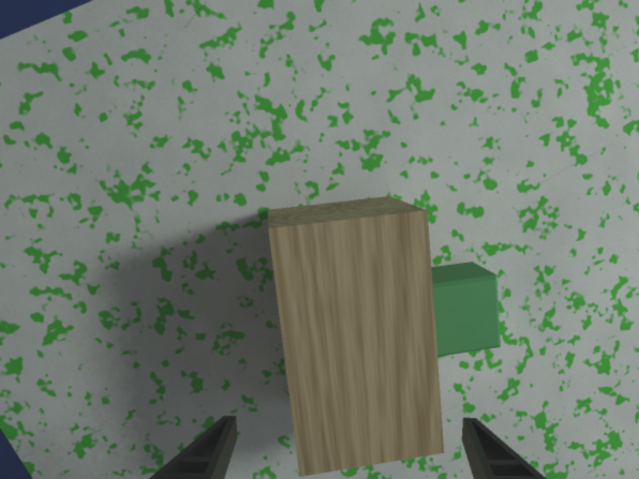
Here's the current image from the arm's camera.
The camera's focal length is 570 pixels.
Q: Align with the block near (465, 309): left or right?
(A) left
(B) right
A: B
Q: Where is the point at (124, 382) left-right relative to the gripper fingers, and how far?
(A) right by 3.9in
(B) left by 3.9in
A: B
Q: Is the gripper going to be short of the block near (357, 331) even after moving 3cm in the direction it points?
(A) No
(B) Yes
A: B
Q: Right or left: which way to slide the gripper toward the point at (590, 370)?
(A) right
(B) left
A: A
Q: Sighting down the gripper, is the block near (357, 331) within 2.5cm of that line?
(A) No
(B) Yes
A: B
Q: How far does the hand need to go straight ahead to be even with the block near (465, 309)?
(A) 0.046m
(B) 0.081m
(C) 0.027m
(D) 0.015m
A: B
